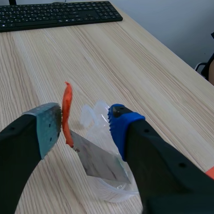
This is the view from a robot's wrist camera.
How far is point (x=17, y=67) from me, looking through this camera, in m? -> Somewhere near 0.372 meters.
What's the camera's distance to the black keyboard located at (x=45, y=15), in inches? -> The black keyboard located at (x=45, y=15) sits about 19.9 inches away.
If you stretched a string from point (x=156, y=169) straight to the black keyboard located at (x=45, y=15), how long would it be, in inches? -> That's roughly 22.3 inches.
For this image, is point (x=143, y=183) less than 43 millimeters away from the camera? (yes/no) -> no
